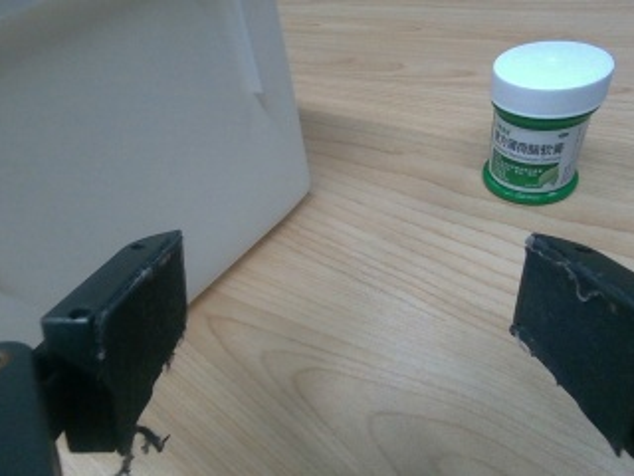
Please report the distance between the lens and the point at (595, 118). (in m) Answer: 0.224
Please report the distance between the lens and the point at (518, 389). (in m) Answer: 0.134
Please report the distance between the lens and the point at (0, 201). (in m) Answer: 0.105
